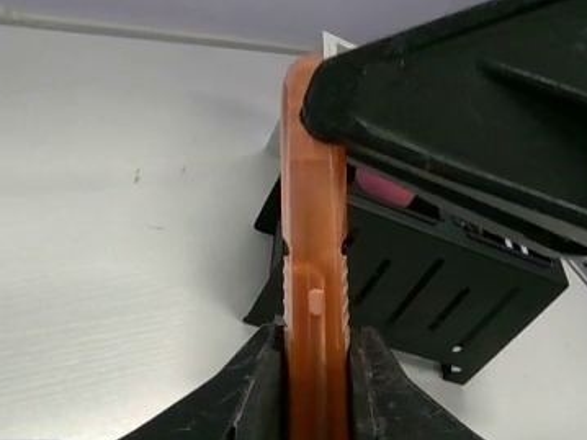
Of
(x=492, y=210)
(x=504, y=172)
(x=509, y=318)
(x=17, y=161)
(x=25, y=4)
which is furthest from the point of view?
(x=25, y=4)

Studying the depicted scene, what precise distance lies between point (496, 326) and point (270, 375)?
368mm

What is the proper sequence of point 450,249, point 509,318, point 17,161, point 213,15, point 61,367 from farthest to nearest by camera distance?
point 213,15 > point 17,161 > point 509,318 > point 450,249 > point 61,367

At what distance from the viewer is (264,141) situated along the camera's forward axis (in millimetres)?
625

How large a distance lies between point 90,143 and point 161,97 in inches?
4.15

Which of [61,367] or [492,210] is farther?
[61,367]

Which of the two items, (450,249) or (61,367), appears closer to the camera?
(61,367)

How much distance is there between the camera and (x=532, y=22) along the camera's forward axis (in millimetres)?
121

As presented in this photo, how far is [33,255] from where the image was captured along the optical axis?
42.2cm

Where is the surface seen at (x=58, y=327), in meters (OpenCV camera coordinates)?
(-0.141, 0.065, 0.391)

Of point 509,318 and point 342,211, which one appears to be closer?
point 342,211

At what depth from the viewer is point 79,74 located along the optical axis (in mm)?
578

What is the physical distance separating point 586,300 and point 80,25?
1.943 ft

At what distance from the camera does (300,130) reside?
0.414 feet

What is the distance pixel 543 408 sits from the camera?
0.518 meters

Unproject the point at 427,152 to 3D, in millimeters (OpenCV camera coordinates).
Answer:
(25, -12, 119)

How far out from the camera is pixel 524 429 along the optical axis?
49.0 centimetres

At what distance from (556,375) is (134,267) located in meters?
0.380

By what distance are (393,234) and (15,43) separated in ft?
1.247

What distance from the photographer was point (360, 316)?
0.444m

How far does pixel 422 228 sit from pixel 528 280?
0.087 m

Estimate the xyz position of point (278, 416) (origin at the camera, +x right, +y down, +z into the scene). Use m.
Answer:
(-0.002, 0.028, 0.089)

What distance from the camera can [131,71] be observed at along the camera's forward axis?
2.019ft
